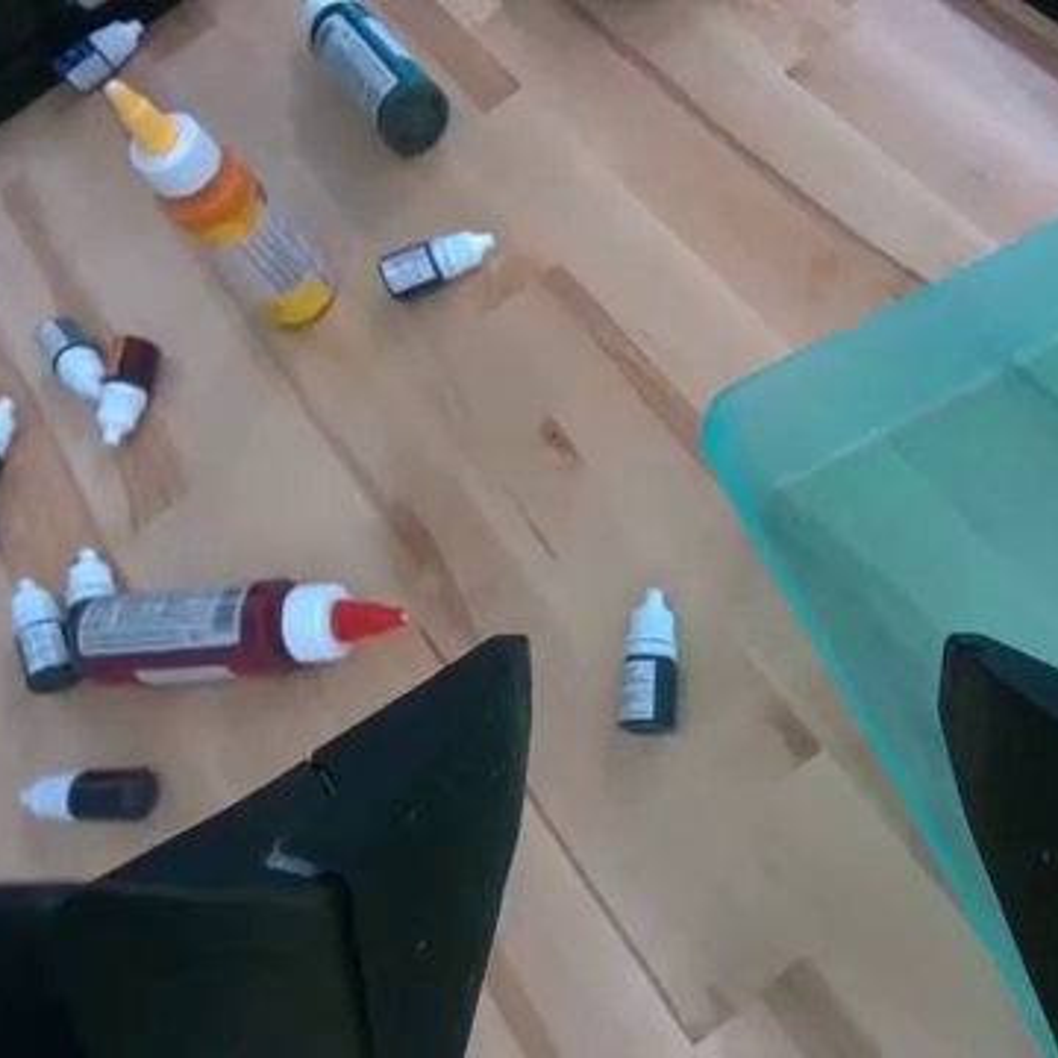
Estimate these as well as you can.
Looking from the bottom of the picture upward, is the orange-capped bottle seen at (195, 174) seen earlier than the white cap seen at (653, 621)? Answer in JSON.

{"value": "no"}

To carry something from the orange-capped bottle seen at (195, 174) over to the white cap seen at (653, 621), which direction in the camera image does the arm travel, right or left? Answer in JSON.

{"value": "right"}

